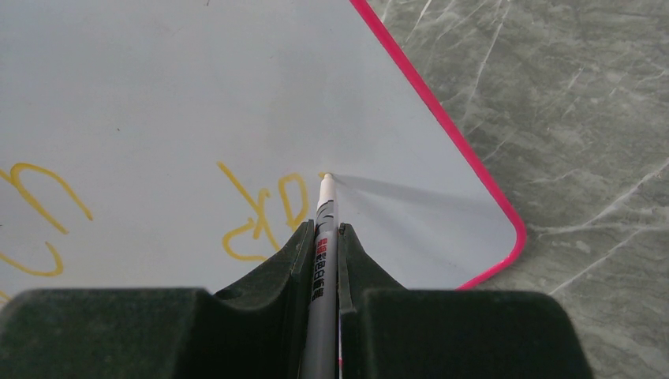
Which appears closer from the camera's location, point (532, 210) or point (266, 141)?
point (266, 141)

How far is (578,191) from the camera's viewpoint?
0.227m

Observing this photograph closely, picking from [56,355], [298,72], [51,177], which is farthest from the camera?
[51,177]

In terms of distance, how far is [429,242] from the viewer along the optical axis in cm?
20.9

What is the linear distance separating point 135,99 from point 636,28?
1.031 feet

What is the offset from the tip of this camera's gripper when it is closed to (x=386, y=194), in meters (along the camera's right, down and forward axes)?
(0.032, -0.015, 0.044)

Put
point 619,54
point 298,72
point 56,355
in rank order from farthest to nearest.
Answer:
1. point 619,54
2. point 298,72
3. point 56,355

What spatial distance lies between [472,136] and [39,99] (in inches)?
10.63

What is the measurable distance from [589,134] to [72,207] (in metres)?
0.327

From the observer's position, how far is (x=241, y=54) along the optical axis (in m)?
0.159

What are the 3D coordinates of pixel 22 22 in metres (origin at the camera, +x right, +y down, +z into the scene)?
(-0.142, -0.074, 0.152)

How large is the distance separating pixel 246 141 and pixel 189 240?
75 millimetres

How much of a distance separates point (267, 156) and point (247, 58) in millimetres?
50

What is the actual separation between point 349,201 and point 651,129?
19.9 cm

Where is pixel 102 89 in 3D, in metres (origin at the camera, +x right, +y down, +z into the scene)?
(-0.117, -0.048, 0.166)

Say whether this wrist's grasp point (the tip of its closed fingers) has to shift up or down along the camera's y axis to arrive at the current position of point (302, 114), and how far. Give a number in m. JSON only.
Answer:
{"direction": "up", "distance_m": 0.055}

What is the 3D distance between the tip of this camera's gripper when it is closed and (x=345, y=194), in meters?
0.047

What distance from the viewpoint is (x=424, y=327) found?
3.2cm

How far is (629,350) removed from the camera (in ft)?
0.656

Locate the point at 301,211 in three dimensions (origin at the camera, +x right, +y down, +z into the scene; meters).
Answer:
(-0.023, 0.013, 0.198)

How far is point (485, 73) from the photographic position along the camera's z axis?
27.1 cm

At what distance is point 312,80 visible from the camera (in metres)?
0.164

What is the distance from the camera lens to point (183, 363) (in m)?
0.034

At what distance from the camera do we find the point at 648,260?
0.204 meters

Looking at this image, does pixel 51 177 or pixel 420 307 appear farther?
pixel 51 177

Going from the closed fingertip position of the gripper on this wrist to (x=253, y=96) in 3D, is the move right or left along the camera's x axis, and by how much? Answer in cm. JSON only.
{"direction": "left", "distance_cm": 3.7}

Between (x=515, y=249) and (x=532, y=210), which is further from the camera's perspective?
(x=532, y=210)
